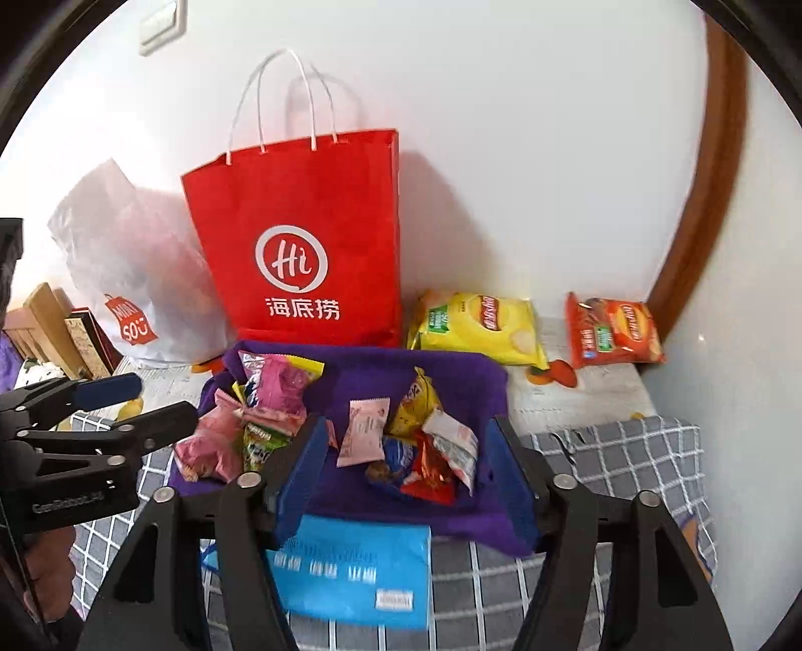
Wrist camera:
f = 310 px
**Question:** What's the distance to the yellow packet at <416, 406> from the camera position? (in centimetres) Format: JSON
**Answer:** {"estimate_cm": 30.4}

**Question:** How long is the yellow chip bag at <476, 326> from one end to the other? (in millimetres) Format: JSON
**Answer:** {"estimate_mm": 173}

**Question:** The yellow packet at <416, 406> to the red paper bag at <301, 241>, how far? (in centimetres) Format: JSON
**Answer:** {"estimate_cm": 20.2}

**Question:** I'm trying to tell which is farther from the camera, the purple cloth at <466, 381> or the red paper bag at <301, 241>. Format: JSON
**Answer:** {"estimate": "purple cloth"}

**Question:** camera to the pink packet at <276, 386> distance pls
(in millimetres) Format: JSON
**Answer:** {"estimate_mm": 296}

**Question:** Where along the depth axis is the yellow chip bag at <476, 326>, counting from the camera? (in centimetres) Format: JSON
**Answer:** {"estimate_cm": 39.6}

